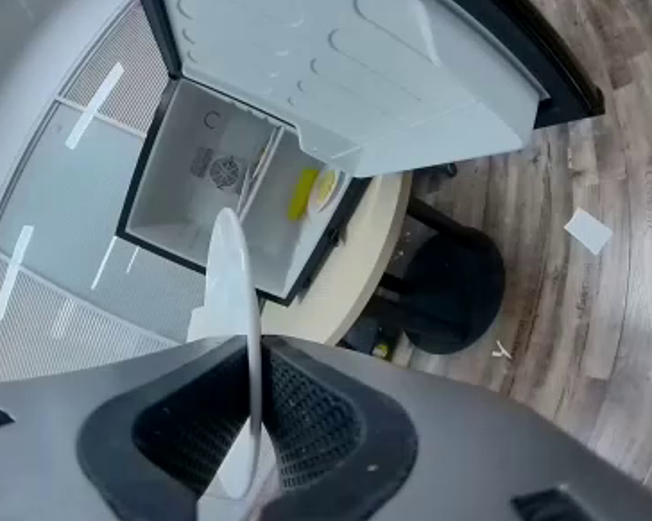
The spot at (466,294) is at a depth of 110.8 cm.
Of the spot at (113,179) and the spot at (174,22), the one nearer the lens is the spot at (174,22).
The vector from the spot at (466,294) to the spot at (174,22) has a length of 124.6 cm.
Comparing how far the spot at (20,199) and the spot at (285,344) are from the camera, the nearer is the spot at (285,344).
